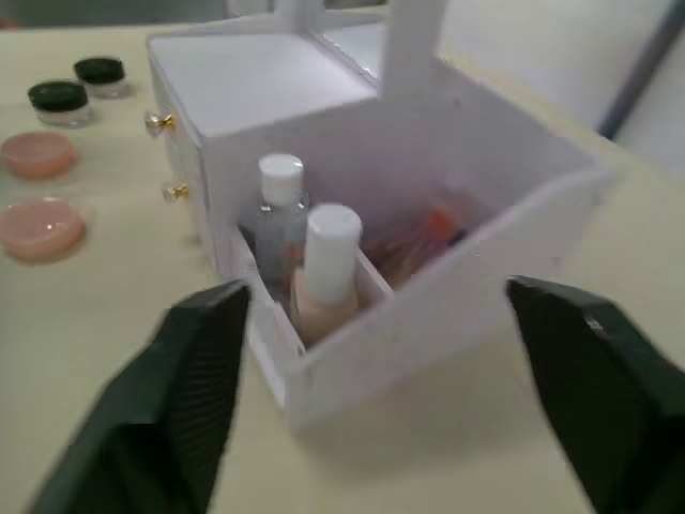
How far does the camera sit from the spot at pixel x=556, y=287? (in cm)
8.9 cm
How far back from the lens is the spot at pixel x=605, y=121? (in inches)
28.6 in
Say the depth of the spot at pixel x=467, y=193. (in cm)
32.1 cm
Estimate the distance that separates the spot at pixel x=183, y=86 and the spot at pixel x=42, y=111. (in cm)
26.5 cm
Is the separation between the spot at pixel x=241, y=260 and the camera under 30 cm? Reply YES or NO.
YES
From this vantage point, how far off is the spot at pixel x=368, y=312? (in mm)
193 mm
